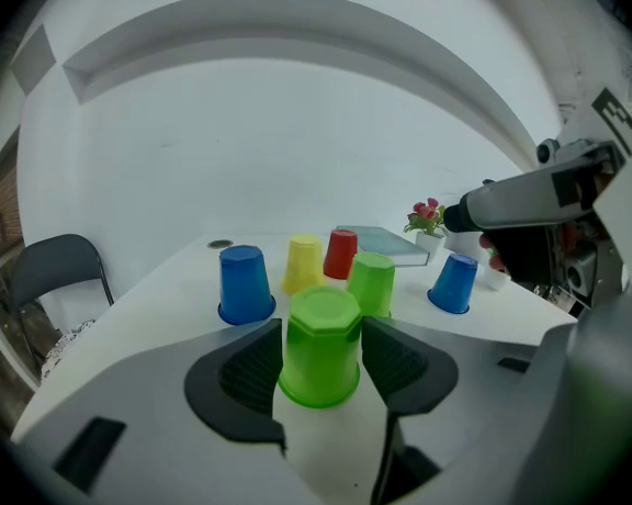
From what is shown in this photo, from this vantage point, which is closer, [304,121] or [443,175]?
[304,121]

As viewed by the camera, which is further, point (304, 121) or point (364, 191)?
point (364, 191)

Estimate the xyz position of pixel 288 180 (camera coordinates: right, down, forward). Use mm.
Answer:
(-85, -215, 466)

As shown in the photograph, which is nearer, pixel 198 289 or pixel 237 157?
pixel 198 289

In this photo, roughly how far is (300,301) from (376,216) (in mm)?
541

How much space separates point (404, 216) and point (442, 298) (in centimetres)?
45.9

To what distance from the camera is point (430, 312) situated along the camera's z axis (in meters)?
0.21

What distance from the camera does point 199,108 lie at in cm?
32.8

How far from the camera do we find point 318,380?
8.5 cm

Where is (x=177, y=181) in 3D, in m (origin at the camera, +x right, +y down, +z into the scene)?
(-0.429, -0.209, 0.398)

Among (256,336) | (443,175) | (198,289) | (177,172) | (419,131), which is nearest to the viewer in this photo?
(256,336)

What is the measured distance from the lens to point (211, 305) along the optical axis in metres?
0.20

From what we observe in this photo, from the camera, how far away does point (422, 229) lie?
374 mm

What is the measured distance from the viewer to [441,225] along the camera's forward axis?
1.145 ft

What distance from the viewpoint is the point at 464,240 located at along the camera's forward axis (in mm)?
715

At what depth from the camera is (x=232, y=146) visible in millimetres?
397

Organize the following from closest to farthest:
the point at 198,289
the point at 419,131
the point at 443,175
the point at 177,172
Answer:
1. the point at 198,289
2. the point at 177,172
3. the point at 419,131
4. the point at 443,175

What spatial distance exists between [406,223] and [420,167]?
22.9 cm

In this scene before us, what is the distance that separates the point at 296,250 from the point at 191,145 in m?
0.49

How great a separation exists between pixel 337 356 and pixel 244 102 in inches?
23.63

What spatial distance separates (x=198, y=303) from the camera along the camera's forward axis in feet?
0.66

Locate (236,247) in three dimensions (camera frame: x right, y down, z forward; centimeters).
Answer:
(-9.5, -0.5, 18.8)

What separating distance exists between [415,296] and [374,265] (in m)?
0.14
